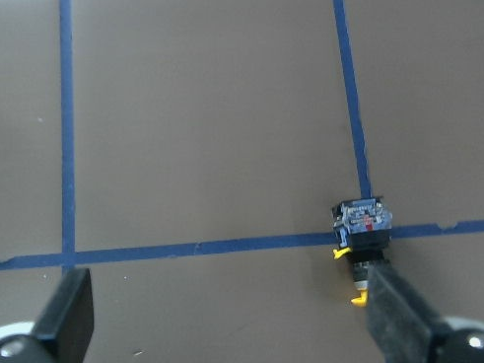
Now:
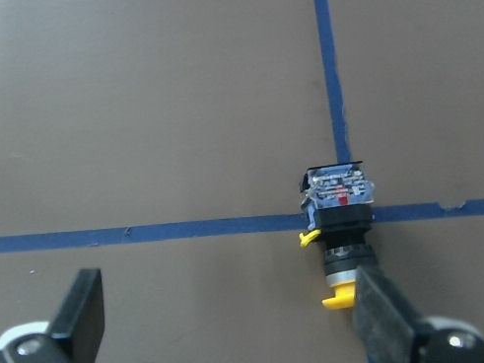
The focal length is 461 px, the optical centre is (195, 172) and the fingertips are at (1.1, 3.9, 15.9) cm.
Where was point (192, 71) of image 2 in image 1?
[244, 116]
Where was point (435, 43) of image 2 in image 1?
[439, 95]
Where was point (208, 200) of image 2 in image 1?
[260, 221]
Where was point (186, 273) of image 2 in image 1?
[245, 278]
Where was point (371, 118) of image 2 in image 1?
[386, 156]
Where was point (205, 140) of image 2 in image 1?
[255, 173]
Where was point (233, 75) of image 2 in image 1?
[277, 119]
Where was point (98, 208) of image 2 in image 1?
[173, 227]
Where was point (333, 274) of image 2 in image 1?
[360, 281]
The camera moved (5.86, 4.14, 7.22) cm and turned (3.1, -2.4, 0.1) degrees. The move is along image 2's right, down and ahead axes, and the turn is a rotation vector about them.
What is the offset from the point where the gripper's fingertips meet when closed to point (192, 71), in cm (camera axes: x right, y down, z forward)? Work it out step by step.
In image 1: (244, 116)
Lens distortion: small
With the camera's turn undone = (244, 116) rotated by (-3.1, 2.4, -0.1) degrees = (263, 141)
Disparity in x = 263 - 192 = 71 px
Pixels from centre = 263 - 195 = 68 px
Depth = (focal length * move right - pixels from centre * move ahead) / disparity = (461 * 5.86 - 68 * 7.22) / 71 = (2701.46 - 490.96) / 71 = 2210.5 / 71 = 31.1 cm
Right of the camera = (x - centre x) * depth / focal length = (192 - 195) * 31.1 / 461 = -0.2 cm
Down from the camera = (y - centre y) * depth / focal length = (71 - 172) * 31.1 / 461 = -6.8 cm
From the fingertips = (right, down, depth) - fingertips = (-0.2, -6.8, 31.1) - (1.1, 3.9, 15.9) = (-1.3, -10.7, 15.2) cm
Between the fingers? no
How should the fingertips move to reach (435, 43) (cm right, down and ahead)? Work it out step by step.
In image 1: (439, 95)
Lens distortion: small
With the camera's turn undone = (439, 95) rotated by (-3.1, 2.4, -0.1) degrees = (462, 118)
Disparity in y = 118 - 43 = 75 px
Pixels from centre = 118 - 172 = -54 px
Depth = (focal length * move down - pixels from centre * move ahead) / disparity = (461 * 4.14 - (-54) * 7.22) / 75 = (1908.54 - (-389.88)) / 75 = 2298.42 / 75 = 30.6 cm
Right of the camera = (x - centre x) * depth / focal length = (435 - 195) * 30.6 / 461 = 15.9 cm
Down from the camera = (y - centre y) * depth / focal length = (43 - 172) * 30.6 / 461 = -8.6 cm
From the fingertips = (right, down, depth) - fingertips = (15.9, -8.6, 30.6) - (1.1, 3.9, 15.9) = (14.8, -12.5, 14.7) cm
Between the fingers? no
